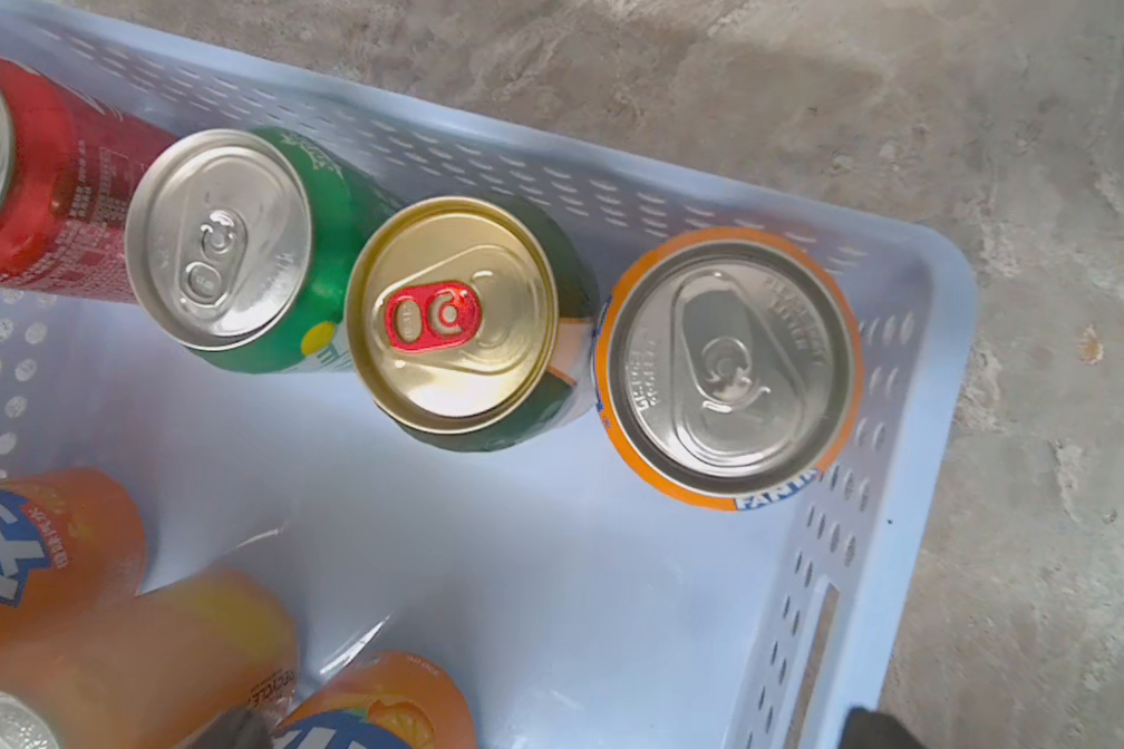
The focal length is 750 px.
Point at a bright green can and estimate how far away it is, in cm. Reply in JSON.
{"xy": [254, 217], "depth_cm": 19.9}
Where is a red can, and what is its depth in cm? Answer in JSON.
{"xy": [1, 167], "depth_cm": 21.4}
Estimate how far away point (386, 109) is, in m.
0.227
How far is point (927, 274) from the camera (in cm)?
19.5
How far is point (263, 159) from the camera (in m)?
0.200
